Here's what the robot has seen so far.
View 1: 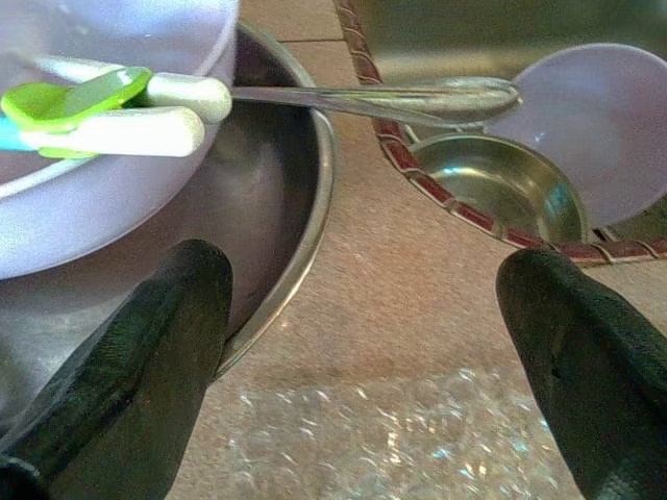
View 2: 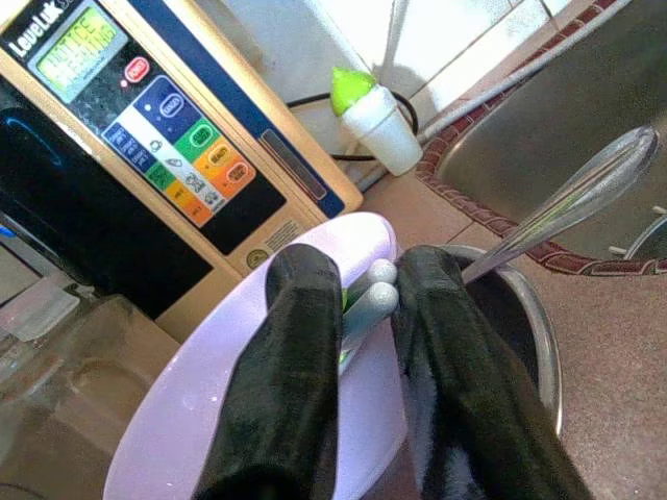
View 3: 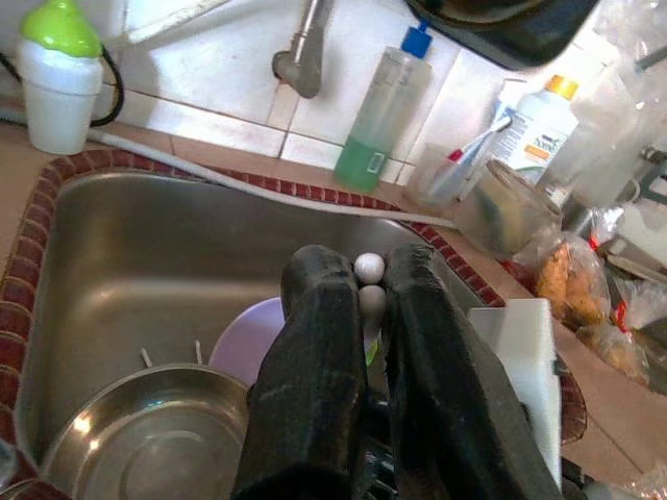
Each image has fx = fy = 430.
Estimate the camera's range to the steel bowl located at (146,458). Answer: around 30.3 cm
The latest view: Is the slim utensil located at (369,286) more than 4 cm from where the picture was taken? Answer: yes
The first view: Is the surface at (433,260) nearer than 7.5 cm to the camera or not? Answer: no
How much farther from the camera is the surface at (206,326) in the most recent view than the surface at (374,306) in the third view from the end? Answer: 30.1 cm
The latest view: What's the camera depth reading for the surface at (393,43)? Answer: around 52.6 cm
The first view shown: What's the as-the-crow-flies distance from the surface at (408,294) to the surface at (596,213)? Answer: around 25.5 cm
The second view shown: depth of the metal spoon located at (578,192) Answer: around 12.1 cm
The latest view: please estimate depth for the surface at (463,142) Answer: around 66.7 cm
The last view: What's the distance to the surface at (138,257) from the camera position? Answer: around 42.3 cm
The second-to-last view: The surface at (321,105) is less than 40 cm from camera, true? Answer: no
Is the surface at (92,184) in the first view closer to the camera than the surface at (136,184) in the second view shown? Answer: yes
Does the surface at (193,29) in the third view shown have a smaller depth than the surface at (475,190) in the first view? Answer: no
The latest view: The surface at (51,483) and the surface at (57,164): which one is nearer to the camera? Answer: the surface at (51,483)
